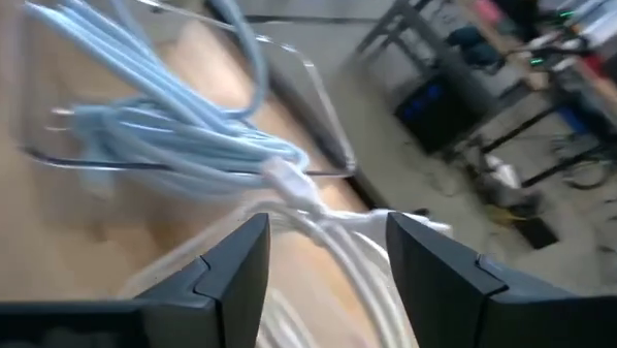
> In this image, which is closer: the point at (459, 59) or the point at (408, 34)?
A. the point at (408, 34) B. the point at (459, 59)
B.
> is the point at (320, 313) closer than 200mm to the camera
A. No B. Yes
A.
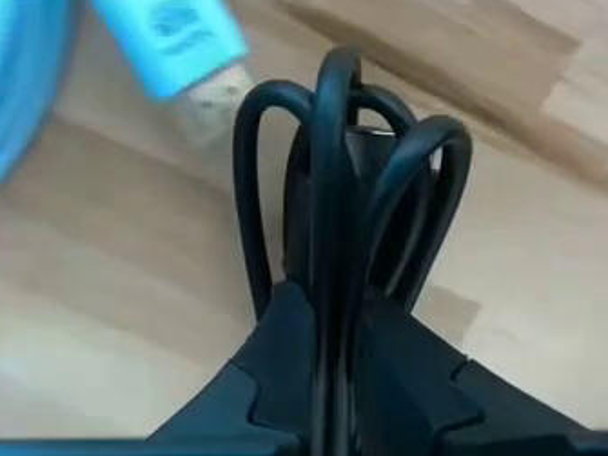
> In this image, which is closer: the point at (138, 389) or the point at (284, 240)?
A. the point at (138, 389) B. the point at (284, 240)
B.
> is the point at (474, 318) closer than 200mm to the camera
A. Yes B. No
A.
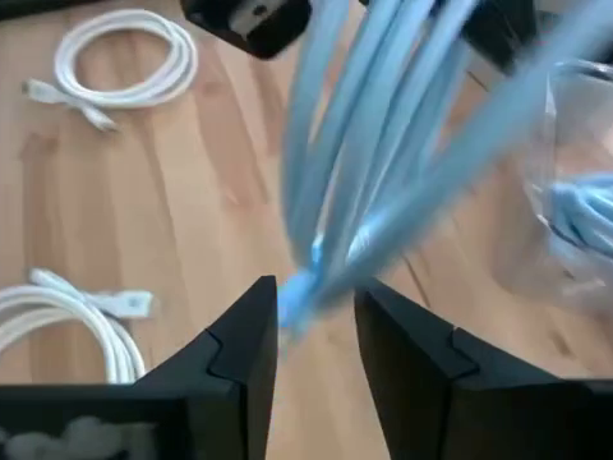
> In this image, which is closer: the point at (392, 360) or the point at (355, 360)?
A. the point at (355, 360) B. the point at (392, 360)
B.
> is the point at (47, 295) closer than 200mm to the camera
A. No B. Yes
A.
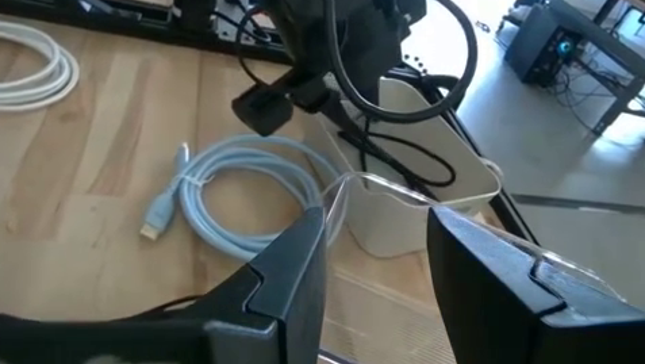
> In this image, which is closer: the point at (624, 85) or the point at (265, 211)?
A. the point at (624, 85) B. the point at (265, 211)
B.
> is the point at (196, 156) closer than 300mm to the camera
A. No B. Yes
A.
